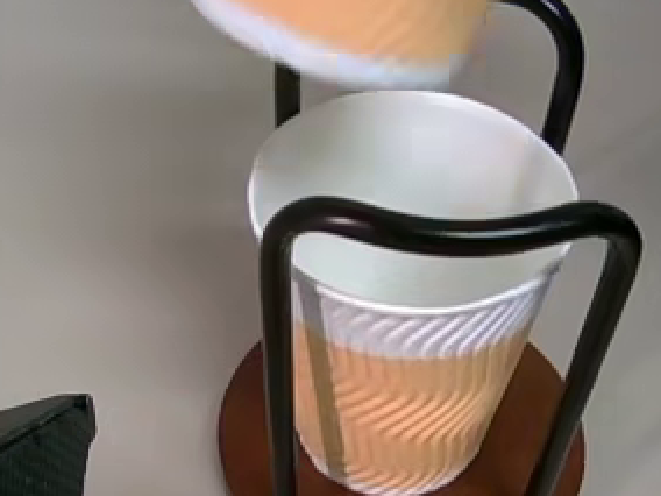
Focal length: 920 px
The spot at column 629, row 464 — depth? 10.2 inches
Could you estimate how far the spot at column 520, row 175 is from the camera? 8.6 inches
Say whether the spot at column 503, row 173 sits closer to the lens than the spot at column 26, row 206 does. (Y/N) Y
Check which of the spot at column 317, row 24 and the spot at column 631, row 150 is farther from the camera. The spot at column 631, row 150
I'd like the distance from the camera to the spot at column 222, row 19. 6.7 inches
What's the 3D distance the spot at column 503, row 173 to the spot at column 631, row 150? 6.3 inches
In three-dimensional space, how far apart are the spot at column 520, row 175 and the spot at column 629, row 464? 3.9 inches
